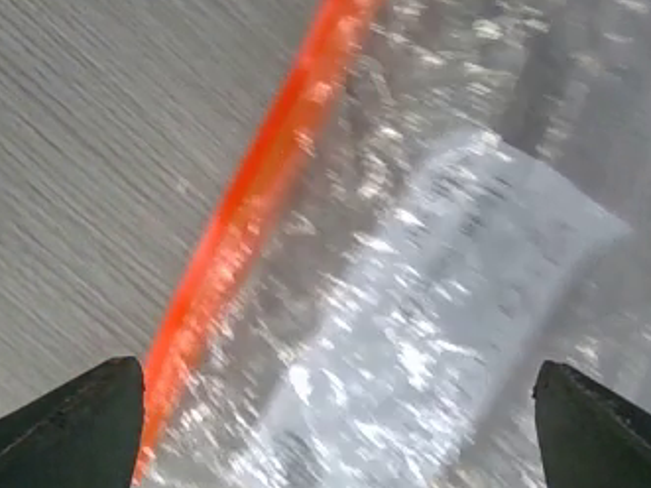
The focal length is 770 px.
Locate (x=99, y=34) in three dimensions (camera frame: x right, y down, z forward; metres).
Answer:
(-0.064, -0.059, 0.222)

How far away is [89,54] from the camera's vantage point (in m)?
0.224

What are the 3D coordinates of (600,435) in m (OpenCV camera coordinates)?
(0.040, 0.028, 0.110)

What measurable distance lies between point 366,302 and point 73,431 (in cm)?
12.3

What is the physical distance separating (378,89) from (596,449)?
12.7cm

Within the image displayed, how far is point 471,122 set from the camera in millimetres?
211

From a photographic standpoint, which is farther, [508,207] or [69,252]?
[69,252]

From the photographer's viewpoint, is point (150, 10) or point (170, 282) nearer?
point (150, 10)

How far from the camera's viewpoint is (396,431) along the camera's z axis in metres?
0.222

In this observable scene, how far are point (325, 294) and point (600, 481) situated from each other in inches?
5.09

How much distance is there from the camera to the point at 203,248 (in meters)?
0.231

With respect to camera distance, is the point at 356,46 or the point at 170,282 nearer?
the point at 356,46

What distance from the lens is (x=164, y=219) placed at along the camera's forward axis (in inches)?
9.22

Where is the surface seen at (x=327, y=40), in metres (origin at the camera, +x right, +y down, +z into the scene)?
(0.001, -0.052, 0.201)

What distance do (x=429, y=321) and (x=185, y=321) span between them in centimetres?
7.2

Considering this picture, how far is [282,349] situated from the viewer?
0.239 metres

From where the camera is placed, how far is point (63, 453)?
0.365 ft

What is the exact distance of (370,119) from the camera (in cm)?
21.5

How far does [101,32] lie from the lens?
0.222m

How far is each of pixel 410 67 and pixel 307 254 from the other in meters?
0.061
